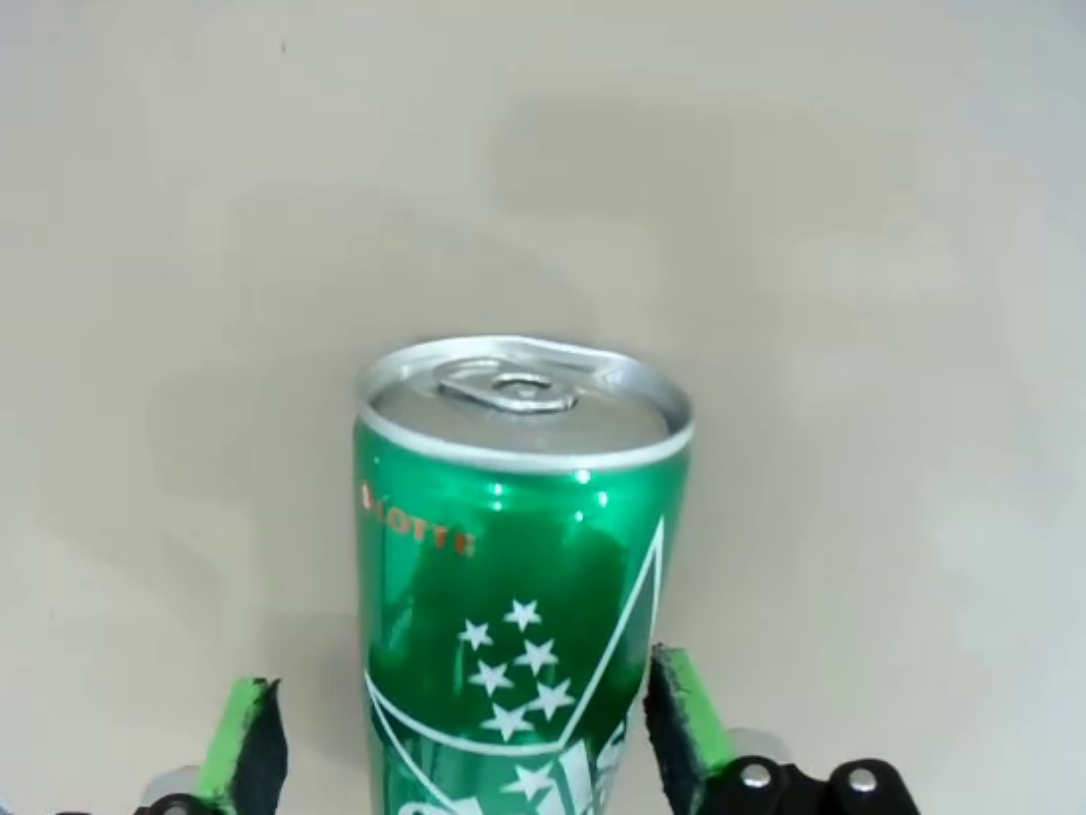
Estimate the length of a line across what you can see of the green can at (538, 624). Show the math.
Real size ≈ 4.9 cm
Endpoints: (359, 624), (652, 624)
Size in the image = 652 − 359 = 293 px
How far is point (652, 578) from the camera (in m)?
0.11
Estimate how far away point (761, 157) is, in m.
0.11
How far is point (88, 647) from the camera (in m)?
0.18
